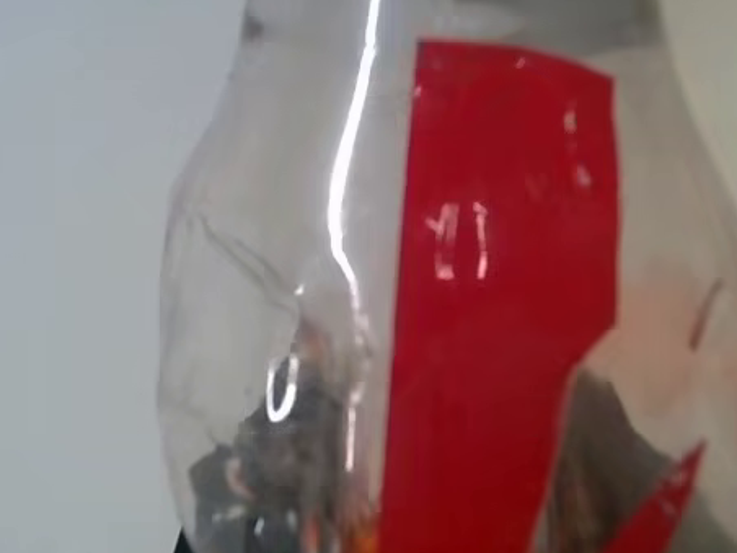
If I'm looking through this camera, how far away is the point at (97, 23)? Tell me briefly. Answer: 620 millimeters or so.
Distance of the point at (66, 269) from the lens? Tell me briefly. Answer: Roughly 551 millimeters from the viewpoint.
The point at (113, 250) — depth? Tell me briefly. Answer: 573 millimeters or so.
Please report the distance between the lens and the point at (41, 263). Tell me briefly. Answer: Approximately 543 millimeters.
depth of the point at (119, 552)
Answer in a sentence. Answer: I'd estimate 526 millimeters.
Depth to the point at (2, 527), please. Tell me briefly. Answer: Roughly 485 millimeters.
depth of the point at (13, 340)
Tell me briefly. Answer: Maybe 513 millimeters.
